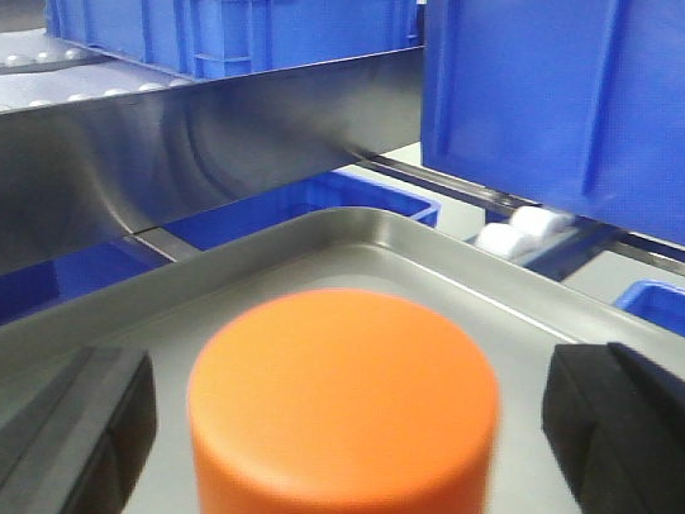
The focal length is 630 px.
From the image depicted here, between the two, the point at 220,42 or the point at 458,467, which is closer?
the point at 458,467

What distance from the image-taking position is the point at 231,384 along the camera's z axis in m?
0.09

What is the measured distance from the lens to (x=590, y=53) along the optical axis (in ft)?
1.12

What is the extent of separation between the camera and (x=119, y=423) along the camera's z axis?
9.2cm

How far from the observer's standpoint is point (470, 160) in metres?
0.42

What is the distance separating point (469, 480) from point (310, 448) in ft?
0.07

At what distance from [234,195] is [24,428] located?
1.285ft

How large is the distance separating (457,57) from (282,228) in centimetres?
18.3

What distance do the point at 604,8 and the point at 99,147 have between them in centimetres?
30.0

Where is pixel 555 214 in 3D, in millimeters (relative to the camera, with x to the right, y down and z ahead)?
(130, -26, 381)

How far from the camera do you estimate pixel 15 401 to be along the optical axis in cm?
22.2

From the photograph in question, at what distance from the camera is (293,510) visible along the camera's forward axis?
0.247ft

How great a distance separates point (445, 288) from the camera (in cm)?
29.5

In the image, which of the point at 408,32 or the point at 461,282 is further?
the point at 408,32

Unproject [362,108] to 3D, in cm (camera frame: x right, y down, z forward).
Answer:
(1.8, -12.9, 53.5)

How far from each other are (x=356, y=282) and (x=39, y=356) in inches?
5.39

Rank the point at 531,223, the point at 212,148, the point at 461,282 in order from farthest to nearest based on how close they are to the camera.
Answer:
the point at 212,148
the point at 531,223
the point at 461,282

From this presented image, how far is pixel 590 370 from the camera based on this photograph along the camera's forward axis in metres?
0.10

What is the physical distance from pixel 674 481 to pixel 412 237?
248 mm

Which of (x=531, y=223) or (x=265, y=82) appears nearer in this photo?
(x=531, y=223)

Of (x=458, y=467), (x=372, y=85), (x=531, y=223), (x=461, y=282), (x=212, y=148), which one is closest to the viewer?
(x=458, y=467)

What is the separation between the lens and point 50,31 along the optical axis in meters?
0.79

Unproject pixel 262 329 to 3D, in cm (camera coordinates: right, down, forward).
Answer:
(-1.3, 1.2, 10.3)
